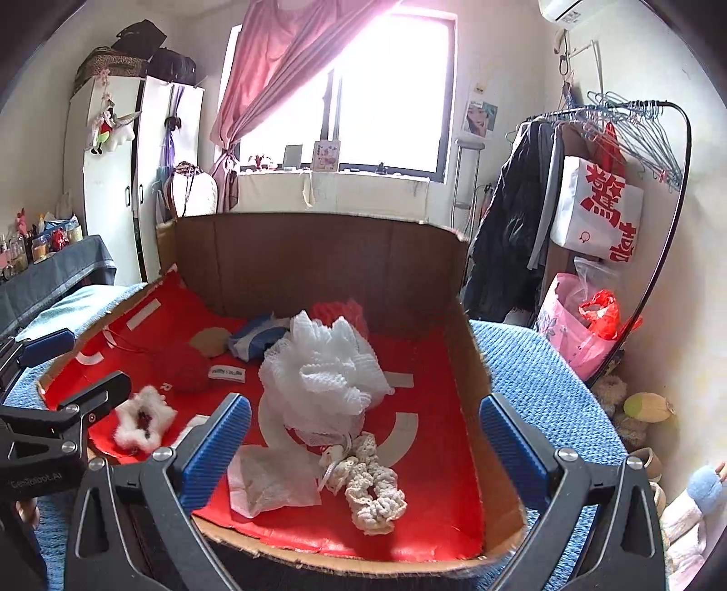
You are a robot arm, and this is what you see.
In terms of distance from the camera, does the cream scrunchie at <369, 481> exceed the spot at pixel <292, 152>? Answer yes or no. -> no
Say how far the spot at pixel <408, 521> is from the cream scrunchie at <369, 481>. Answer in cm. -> 4.0 centimetres
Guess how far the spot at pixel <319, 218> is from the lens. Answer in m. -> 0.274 metres
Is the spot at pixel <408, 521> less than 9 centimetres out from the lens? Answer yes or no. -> no
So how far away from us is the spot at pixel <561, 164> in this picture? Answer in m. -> 0.691 metres
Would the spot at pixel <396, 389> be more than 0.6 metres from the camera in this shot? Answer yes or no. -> no
